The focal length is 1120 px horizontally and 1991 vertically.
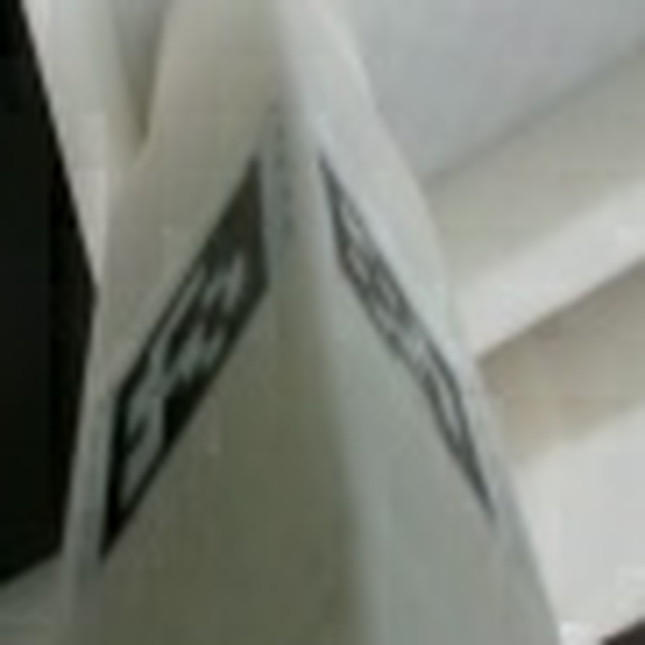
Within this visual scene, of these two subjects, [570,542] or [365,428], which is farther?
[570,542]

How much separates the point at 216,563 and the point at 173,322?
3.4 centimetres

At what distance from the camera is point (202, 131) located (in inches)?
4.87

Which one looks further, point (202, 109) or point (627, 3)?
point (627, 3)

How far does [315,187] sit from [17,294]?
0.105m

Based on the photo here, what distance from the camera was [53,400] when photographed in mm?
193

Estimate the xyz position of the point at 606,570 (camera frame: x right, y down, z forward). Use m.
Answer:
(0.043, 0.021, 0.176)

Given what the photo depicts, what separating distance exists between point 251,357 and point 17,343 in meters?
0.115

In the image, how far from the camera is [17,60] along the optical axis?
18.0 cm

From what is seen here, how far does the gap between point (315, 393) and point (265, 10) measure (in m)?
0.054

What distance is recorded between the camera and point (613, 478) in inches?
6.84

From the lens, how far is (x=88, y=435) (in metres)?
0.111

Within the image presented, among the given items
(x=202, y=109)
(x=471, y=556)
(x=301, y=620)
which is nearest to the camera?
(x=301, y=620)

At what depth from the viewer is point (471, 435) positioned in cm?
10.7

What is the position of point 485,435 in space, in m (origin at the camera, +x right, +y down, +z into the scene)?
(0.016, 0.006, 0.113)

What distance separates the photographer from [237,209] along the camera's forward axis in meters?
0.106

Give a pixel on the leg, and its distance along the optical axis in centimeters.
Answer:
(294,556), 6.6 centimeters

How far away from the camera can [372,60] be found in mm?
184
